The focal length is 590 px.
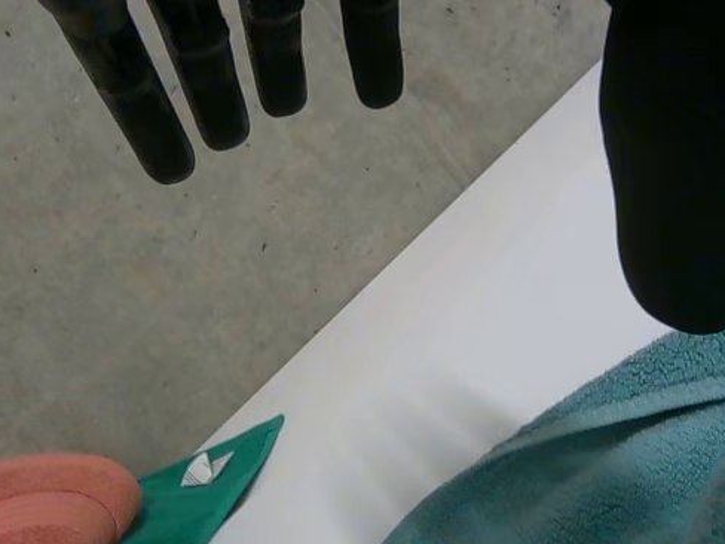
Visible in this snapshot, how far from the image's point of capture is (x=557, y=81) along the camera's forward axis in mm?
651

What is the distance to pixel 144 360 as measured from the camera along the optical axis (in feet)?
1.783

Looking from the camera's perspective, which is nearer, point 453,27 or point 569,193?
point 569,193

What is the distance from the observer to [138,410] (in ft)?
1.794

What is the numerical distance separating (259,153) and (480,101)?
0.246m

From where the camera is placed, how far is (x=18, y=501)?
0.359 metres

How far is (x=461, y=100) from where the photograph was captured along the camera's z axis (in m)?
0.616

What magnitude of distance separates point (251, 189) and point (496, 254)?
0.813ft

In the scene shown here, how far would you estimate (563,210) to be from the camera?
41.8cm

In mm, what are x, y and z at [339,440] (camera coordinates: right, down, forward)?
(-15, 111, 384)

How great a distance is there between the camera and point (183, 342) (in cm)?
55.3

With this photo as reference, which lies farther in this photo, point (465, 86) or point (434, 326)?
point (465, 86)

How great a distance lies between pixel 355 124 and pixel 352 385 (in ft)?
0.905

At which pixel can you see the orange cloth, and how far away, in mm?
[18,537], 329 mm

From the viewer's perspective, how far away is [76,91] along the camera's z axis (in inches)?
19.81

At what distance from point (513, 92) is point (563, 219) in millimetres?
279

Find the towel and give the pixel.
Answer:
[670, 486]

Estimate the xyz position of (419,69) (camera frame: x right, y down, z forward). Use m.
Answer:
(0.059, -0.210, 0.598)

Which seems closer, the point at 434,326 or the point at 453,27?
the point at 434,326
